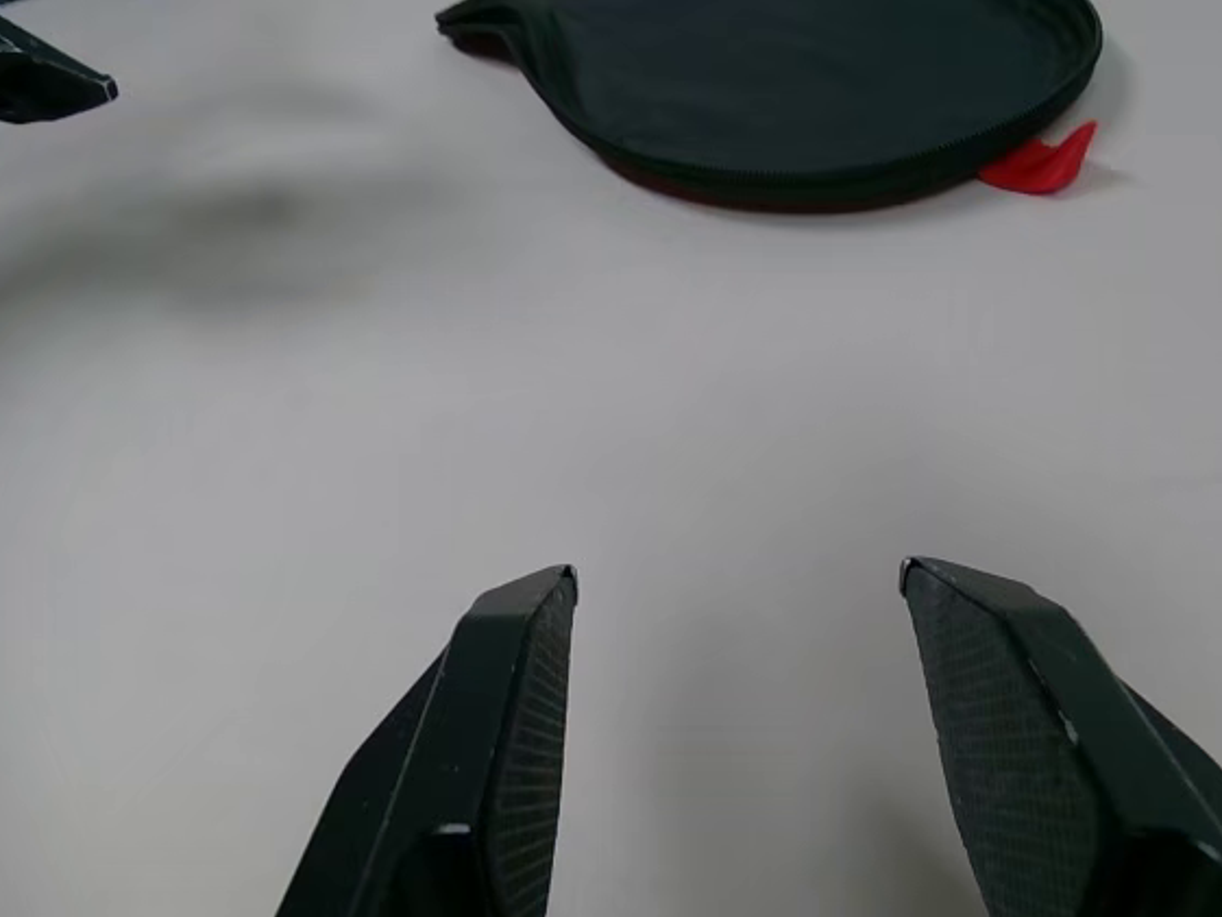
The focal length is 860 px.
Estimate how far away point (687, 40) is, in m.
0.32
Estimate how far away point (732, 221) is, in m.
0.26
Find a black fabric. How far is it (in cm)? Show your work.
Position in the image: (776, 99)
Opposite edges: (543, 98), (1074, 98)
Size in the image = 1074 - 543 = 531 px
Physical size ≈ 17.0 cm
Depth = focal length * physical size / size in the image = 860 * 17.0 / 531 = 27.5 cm
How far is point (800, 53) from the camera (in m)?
0.30
